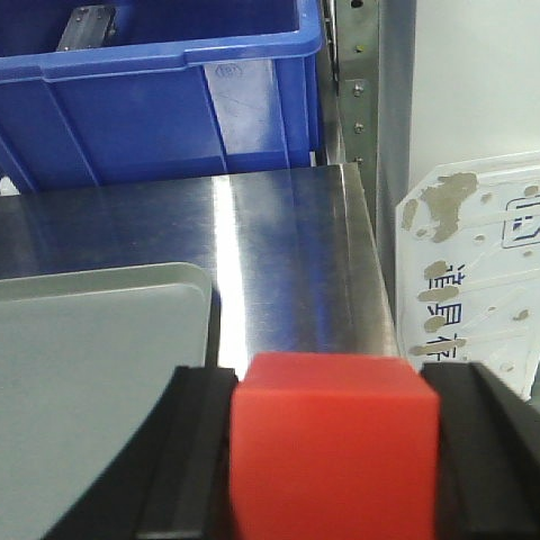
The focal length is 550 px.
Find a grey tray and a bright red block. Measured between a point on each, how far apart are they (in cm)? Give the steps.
Grey tray: pixel (80, 370), depth ≈ 39.0 cm
Bright red block: pixel (332, 450), depth ≈ 8.3 cm
Offset across the image ≈ 18.2 cm
Depth offset = 39.0 - 8.3 = 30.7 cm
Distance = √(offset across the image² + depth offset²) = √(18.2² + 30.7²) = 35.7 cm
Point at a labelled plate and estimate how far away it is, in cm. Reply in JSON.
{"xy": [491, 259], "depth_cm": 96.5}
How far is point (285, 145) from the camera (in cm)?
56.3
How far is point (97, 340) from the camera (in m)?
0.410
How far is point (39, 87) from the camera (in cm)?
48.4
